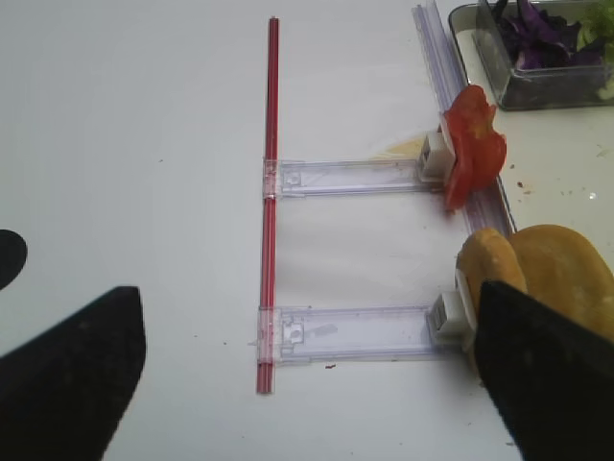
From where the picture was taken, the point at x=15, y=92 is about 18.7 in away.
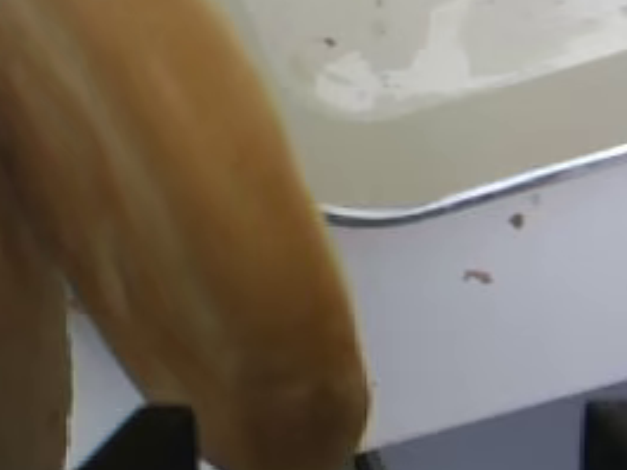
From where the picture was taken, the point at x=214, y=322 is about 5.3 in away.
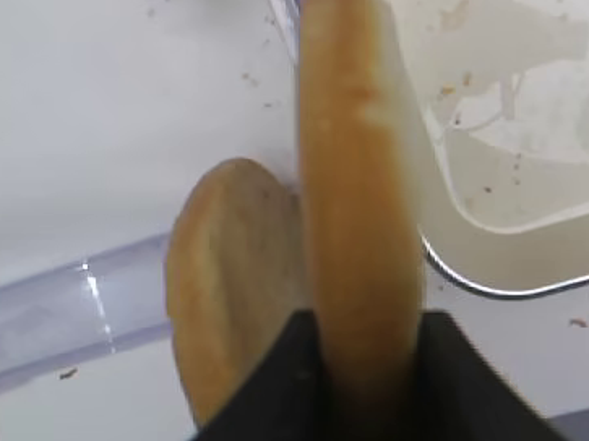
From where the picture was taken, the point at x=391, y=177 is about 3.8 in away.
